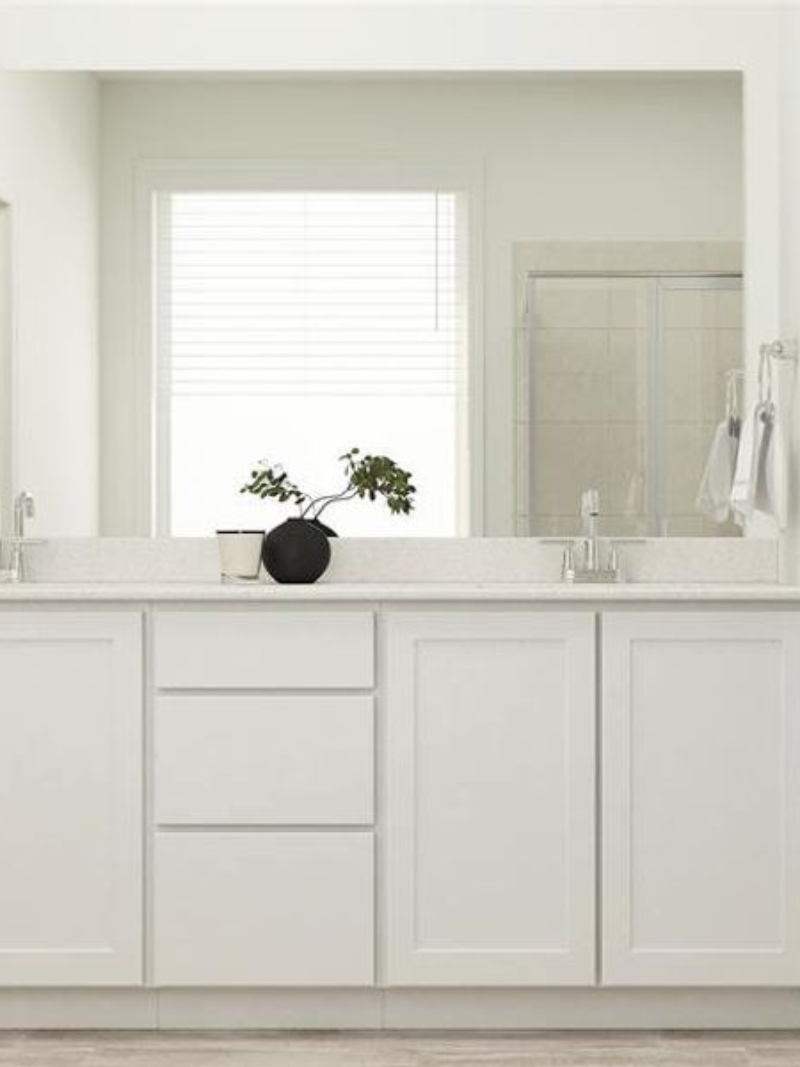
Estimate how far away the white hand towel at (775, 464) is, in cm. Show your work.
Edge pixels: (777, 404), (771, 519)
Physical size ≈ 23.5 cm
Apparent size = √((777 − 771)² + (519 − 404)²) = 115 px
Focal length ≈ 1480 px
Distance = focal length × physical size ÷ apparent size = 1480 × 23.5 ÷ 115 = 302.4 cm
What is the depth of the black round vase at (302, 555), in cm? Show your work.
Edge pixels: (259, 552), (332, 552)
Physical size ≈ 15.3 cm
Apparent size = 332 − 259 = 73 px
Distance = focal length × physical size ÷ apparent size = 1480 × 15.3 ÷ 73 = 310.2 cm
